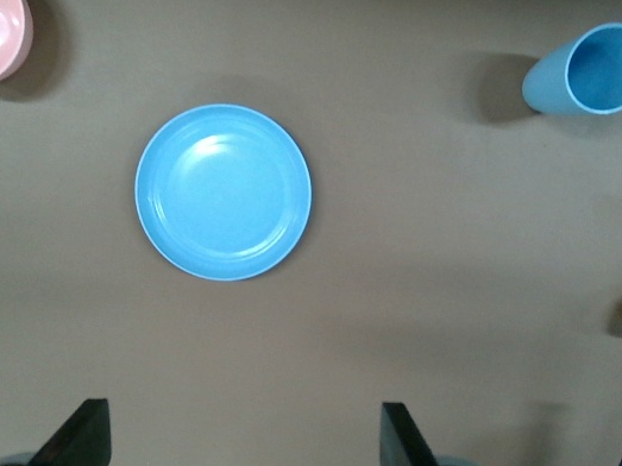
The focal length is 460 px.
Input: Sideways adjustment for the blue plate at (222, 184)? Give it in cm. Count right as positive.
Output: -5.1
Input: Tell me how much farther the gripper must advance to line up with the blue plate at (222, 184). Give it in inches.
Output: 14.9
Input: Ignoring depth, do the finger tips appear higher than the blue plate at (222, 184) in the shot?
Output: no
